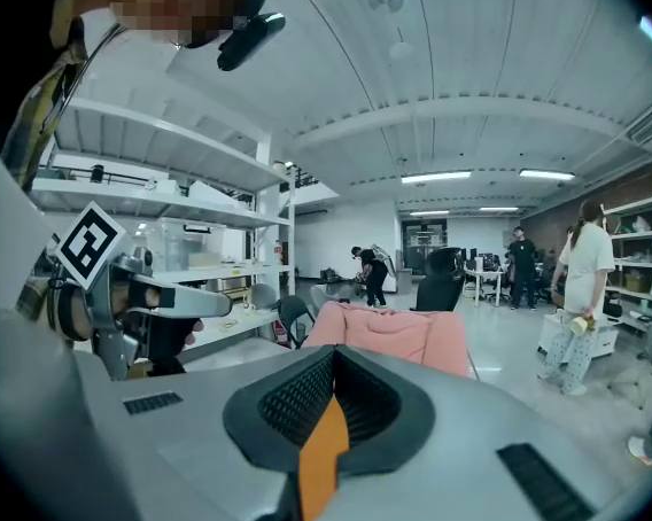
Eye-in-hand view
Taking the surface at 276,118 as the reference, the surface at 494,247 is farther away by 6.3 ft.
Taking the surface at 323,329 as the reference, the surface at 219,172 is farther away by 1.8 ft.
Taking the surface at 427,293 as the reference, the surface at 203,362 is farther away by 1.5 ft.
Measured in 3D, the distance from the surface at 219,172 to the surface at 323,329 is 5.0 ft.
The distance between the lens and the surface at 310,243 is 17.8 ft.
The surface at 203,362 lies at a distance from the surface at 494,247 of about 21.7 ft.
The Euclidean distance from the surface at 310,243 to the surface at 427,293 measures 15.7 ft.
